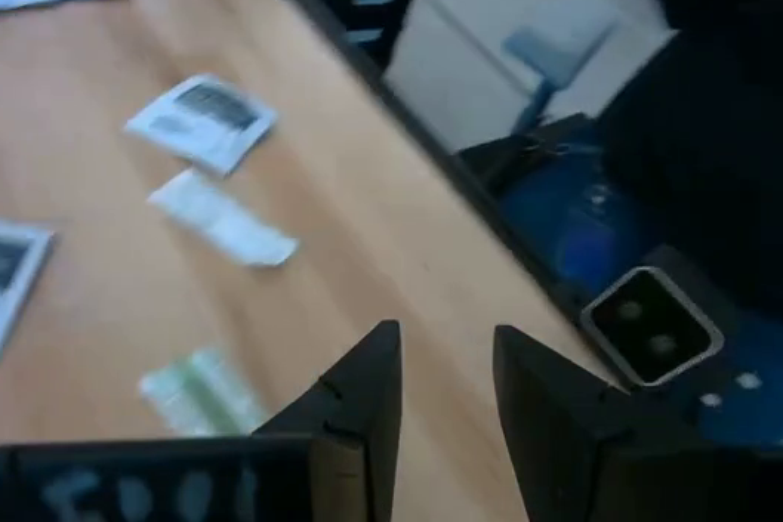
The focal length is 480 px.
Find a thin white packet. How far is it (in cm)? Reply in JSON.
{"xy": [193, 203], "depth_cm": 19.9}
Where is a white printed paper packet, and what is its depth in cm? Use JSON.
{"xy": [206, 120], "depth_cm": 22.7}
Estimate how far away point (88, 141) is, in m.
0.20
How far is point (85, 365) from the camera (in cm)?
14.9
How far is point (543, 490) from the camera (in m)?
0.08
